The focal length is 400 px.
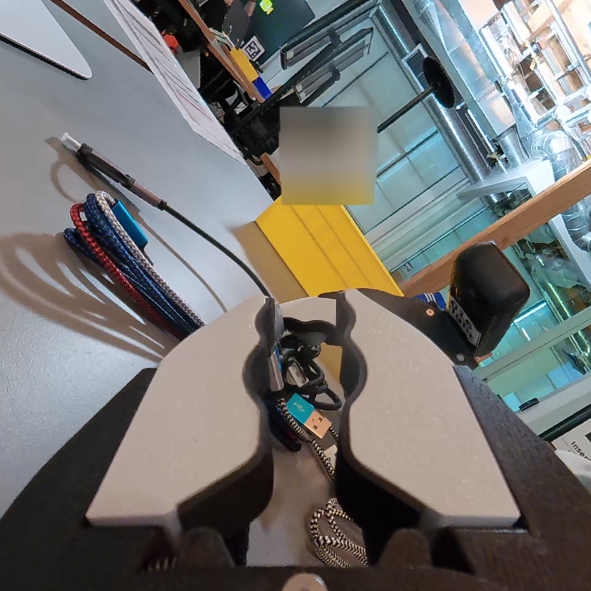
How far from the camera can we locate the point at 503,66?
421.7 centimetres

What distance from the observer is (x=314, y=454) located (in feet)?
0.861

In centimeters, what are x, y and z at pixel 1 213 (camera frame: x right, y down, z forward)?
(-11.4, -3.0, 16.5)

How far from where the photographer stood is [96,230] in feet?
0.596

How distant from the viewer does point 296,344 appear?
0.976 feet

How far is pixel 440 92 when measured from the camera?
324.4 cm

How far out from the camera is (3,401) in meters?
0.117

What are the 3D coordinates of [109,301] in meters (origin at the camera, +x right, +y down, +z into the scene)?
(-0.083, 0.005, 0.186)

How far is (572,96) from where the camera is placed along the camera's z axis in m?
3.711

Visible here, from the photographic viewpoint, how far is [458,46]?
492.2 centimetres

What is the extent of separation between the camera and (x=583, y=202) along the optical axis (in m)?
3.808
